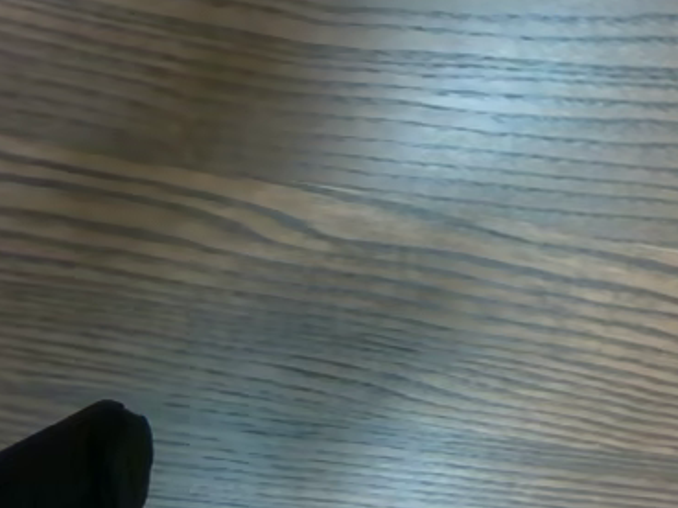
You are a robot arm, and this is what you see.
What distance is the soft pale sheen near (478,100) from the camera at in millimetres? 177 millimetres
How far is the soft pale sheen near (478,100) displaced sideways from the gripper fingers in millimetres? right by 16 millimetres
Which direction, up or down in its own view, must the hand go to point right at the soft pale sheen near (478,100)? up
